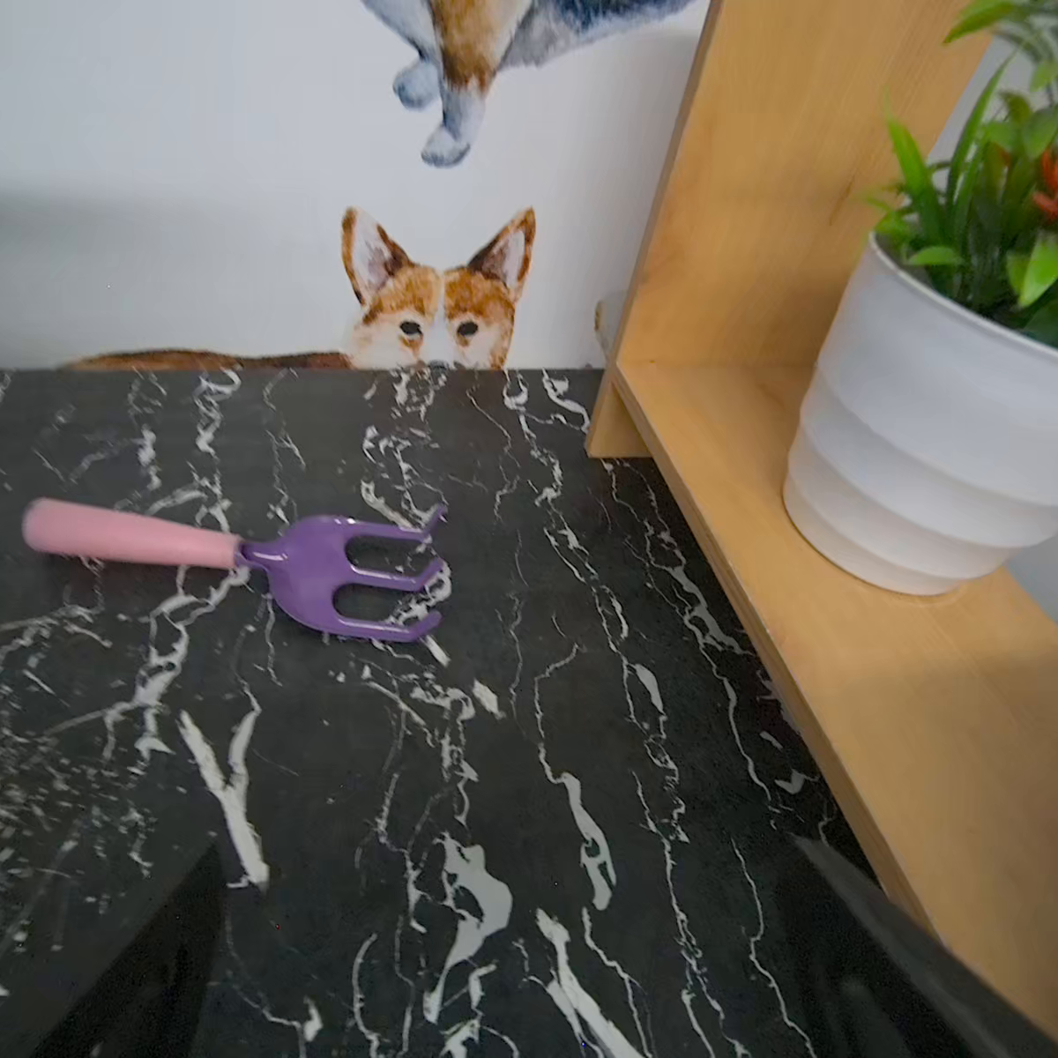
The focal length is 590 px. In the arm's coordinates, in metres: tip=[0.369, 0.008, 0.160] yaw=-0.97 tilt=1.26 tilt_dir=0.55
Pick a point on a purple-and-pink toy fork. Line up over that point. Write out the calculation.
Purple-and-pink toy fork: pixel (309, 563)
Going straight down, the gripper lands at: (435, 1039)
Gap right in the picture ~ -0.086 m
Gap up in the picture ~ 0.181 m
Picture right, in the arm's axes = (cos(yaw), sin(yaw)) = (cos(-0.97), sin(-0.97)) = (0.565, -0.825)
Picture up, in the arm's axes = (-sin(yaw), cos(yaw)) = (0.825, 0.565)
Move = gap right * picture right + gap up * picture up = -0.086 * (0.565, -0.825) + 0.181 * (0.825, 0.565) = (0.101, 0.173) m
Target = tip + move = (0.369, 0.008) + (0.101, 0.173) = (0.470, 0.181) m
Distance to move = sqrt(0.101**2 + 0.173**2) = 0.200 m
Lined up before the move (within 0.02 m)? 0.200 >= 0.02, so no
